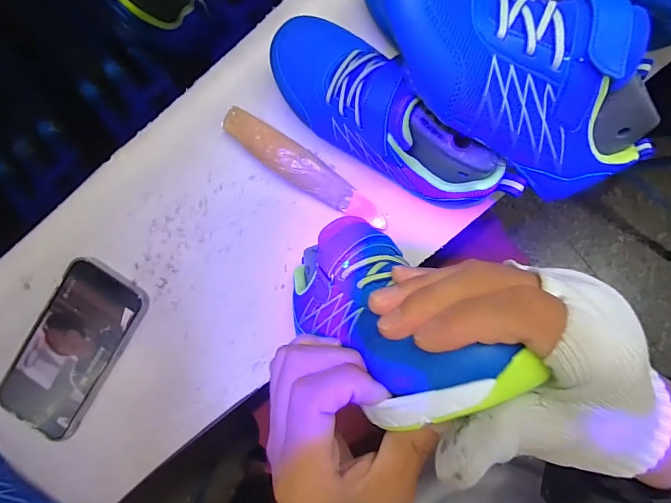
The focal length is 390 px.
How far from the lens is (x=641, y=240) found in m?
0.989

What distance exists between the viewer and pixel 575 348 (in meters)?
0.150

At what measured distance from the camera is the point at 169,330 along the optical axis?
0.361 m

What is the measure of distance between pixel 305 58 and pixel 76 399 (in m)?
0.366

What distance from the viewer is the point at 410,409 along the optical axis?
0.182 m

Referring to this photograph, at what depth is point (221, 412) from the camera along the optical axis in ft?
1.211

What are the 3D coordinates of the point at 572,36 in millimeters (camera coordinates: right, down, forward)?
(128, -116, 205)

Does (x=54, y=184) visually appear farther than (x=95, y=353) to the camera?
Yes

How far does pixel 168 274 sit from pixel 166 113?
5.90 inches

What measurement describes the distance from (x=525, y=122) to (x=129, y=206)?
0.336 m

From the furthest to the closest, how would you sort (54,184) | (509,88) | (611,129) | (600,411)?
(54,184) > (611,129) > (509,88) > (600,411)

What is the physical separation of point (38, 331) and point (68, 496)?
0.531 feet

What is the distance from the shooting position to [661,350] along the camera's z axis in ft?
3.297

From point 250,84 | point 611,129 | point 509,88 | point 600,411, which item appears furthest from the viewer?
point 250,84

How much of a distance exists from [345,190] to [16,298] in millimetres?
327

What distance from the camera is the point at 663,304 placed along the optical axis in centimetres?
99.9

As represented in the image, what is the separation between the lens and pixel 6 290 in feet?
1.206

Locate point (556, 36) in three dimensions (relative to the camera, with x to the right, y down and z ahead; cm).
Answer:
(12.0, -11.7, 20.7)

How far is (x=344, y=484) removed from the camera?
185mm

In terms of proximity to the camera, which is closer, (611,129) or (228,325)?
(611,129)

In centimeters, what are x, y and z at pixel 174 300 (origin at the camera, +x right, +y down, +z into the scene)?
(-15.0, 4.5, 36.5)

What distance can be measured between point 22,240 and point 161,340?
16.5 centimetres

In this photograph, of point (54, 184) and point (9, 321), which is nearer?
point (9, 321)
